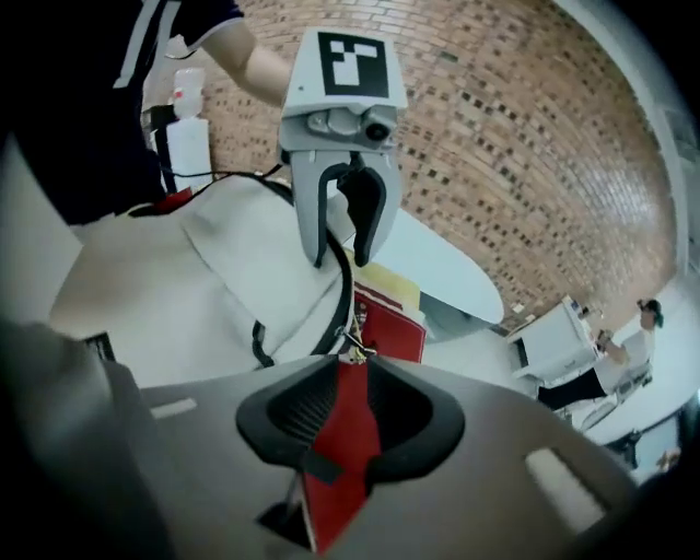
As the crow flies, the red mat near (392, 330) to the spot at (435, 140) is 40 inches.
When the red mat near (392, 330) and the spot at (476, 345) are compared by distance to the camera, the closer is the red mat near (392, 330).
The range from the camera to the spot at (439, 220) is 39 inches.
A string stretched from the spot at (316, 259) to the spot at (439, 220) would measure 43 inches.
Of the spot at (480, 334) and the spot at (468, 289), the one in front from the camera's view is the spot at (468, 289).
The spot at (435, 140) and the spot at (303, 228) differ in depth, and the closer of them is the spot at (303, 228).
The camera is separated from the spot at (316, 259) by 6 inches.
The spot at (480, 334) lies at a distance from the spot at (476, 345) of about 6 inches.
